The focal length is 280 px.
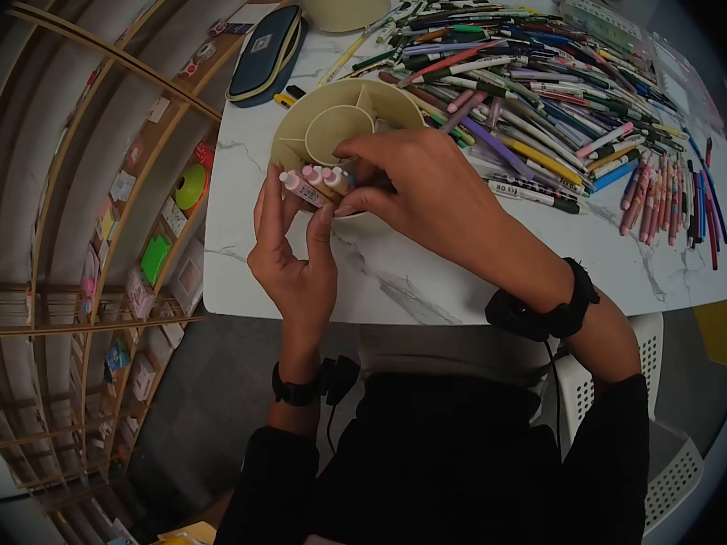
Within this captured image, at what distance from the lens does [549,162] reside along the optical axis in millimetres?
247

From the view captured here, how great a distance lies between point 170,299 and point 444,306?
146.5cm

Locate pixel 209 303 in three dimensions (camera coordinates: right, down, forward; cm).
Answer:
(-23.6, 4.8, 38.2)

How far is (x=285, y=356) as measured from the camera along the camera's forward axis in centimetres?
26.5

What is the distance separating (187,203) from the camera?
852mm

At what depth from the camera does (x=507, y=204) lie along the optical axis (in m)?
0.281

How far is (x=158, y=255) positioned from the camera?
2.888 feet

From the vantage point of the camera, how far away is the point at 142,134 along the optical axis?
599 millimetres

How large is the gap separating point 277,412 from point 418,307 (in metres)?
0.207

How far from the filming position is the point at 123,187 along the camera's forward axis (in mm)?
558

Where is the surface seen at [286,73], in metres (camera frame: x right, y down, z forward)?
(-0.118, -0.322, 0.354)

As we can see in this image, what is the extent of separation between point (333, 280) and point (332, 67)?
0.333 m

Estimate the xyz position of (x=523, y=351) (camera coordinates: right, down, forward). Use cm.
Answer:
(28.0, 13.6, 41.6)

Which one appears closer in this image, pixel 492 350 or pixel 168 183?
pixel 492 350

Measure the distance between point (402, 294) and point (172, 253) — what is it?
3.064 ft

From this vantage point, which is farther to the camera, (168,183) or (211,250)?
(168,183)

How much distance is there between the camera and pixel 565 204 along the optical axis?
25.0 cm

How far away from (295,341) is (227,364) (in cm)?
130.0

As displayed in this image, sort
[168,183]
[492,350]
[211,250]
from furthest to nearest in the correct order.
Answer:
[168,183] > [492,350] > [211,250]

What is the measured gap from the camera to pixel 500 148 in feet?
0.853

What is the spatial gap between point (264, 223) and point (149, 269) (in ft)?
3.506

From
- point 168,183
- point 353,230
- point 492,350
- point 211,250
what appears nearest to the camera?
point 353,230

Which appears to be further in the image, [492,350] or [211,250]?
[492,350]
